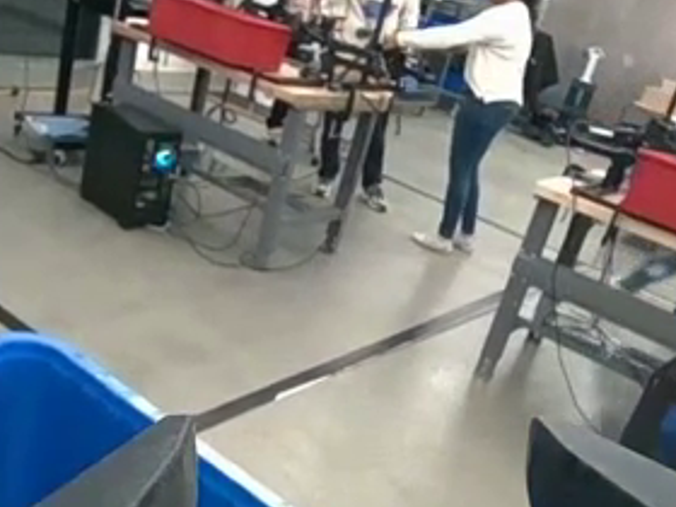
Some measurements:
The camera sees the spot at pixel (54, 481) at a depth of 65 centimeters.
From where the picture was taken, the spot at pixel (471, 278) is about 437 centimeters away.
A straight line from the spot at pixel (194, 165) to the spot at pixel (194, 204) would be 22 centimeters long.
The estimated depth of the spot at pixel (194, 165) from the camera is 403 centimeters.
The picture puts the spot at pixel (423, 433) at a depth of 277 centimeters.
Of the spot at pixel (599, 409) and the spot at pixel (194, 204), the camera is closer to the spot at pixel (599, 409).
